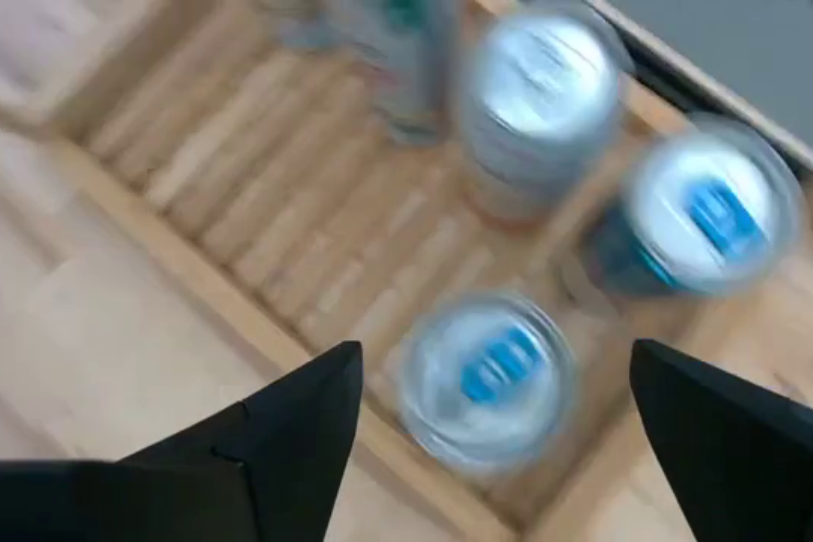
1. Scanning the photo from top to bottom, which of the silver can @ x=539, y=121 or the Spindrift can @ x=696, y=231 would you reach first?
the silver can
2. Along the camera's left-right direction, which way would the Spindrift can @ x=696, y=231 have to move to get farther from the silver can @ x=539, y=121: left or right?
right
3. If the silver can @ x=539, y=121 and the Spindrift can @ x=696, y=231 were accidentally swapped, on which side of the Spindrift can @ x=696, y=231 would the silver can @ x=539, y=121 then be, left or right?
right
